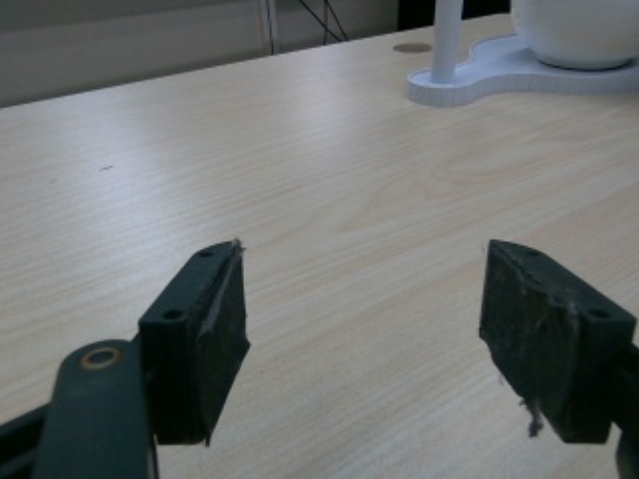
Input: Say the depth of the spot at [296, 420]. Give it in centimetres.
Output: Depth: 13.6 cm.
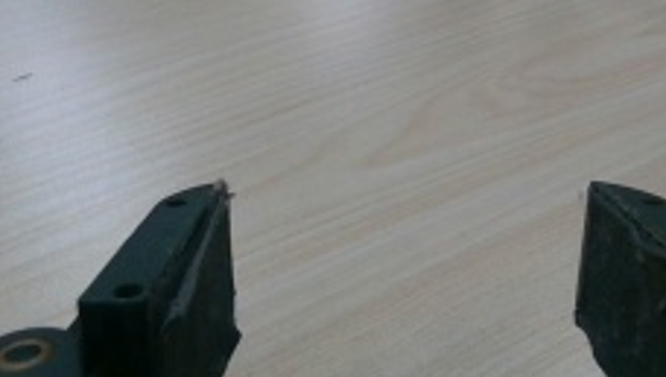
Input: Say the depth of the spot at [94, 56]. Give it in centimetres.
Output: Depth: 30.4 cm.
